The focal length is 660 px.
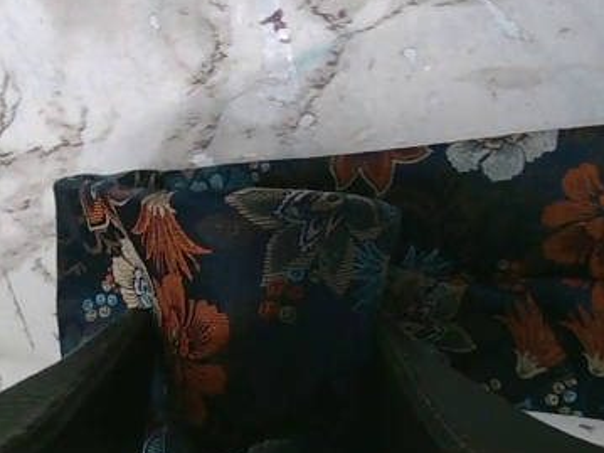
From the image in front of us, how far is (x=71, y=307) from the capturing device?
16.2 centimetres

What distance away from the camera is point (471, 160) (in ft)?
0.541

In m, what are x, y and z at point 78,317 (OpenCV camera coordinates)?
(-0.056, 0.023, 0.162)

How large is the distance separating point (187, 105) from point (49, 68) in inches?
2.01

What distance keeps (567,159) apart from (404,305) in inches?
2.11

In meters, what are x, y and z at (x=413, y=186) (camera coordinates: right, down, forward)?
(0.029, -0.010, 0.172)

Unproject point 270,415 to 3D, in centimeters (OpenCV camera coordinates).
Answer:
(-0.6, 3.7, 12.9)

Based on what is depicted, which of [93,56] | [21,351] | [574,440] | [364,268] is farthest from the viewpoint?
[21,351]

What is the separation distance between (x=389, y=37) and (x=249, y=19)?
0.040 metres

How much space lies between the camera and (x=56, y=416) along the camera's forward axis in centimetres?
8.6

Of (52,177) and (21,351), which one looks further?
(21,351)

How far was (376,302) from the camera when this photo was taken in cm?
12.8

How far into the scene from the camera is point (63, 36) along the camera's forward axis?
0.206 meters

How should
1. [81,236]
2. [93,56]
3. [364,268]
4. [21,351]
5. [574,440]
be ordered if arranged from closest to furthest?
[574,440]
[364,268]
[81,236]
[93,56]
[21,351]

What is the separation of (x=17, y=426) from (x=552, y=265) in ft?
0.427

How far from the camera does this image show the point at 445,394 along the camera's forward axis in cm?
9.4

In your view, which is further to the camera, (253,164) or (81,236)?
(253,164)

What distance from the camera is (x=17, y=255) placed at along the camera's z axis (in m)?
0.232

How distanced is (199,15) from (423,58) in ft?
0.214

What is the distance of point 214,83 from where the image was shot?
0.192 metres

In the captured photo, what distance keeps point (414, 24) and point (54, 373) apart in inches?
4.75

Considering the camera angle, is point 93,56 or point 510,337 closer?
point 510,337

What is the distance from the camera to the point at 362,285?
0.125 m
